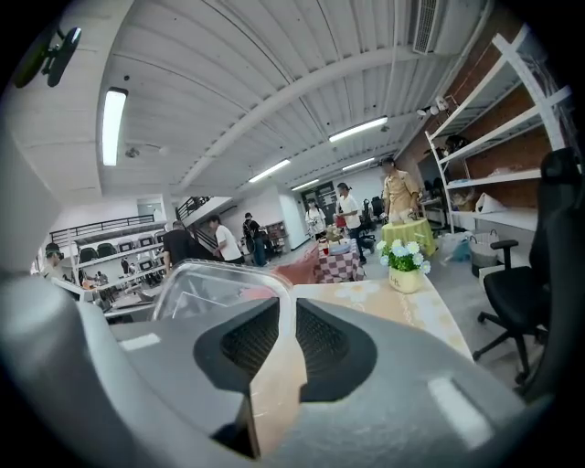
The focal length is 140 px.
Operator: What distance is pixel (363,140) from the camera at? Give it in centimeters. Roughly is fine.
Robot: Pixel (363,140) sits about 329 cm away.
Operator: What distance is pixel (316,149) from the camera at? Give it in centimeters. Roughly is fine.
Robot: Pixel (316,149) sits about 328 cm away.
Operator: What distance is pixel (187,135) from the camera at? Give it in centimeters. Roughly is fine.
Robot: Pixel (187,135) sits about 165 cm away.
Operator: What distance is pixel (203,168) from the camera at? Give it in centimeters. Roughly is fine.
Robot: Pixel (203,168) sits about 247 cm away.
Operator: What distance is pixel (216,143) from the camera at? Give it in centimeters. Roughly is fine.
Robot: Pixel (216,143) sits about 203 cm away.
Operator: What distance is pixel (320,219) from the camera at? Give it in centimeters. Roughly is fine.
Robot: Pixel (320,219) sits about 316 cm away.
